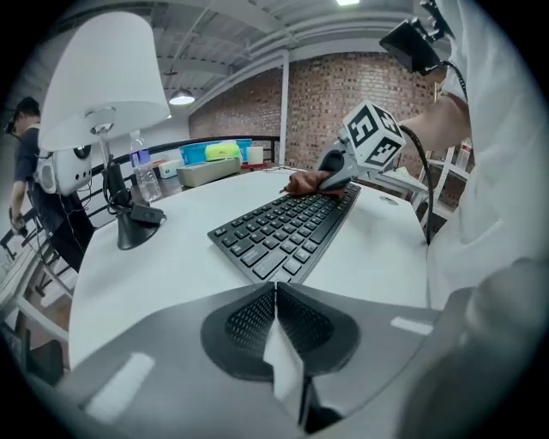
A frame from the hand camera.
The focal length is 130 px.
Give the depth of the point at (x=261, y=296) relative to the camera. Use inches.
3.3 in
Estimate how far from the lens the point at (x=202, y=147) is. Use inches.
23.5 in
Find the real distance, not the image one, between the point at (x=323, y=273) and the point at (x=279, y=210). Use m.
0.118 m
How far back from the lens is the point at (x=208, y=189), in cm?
36.2 cm
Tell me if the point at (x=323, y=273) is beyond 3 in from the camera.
Yes
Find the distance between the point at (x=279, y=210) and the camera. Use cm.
21.1 cm
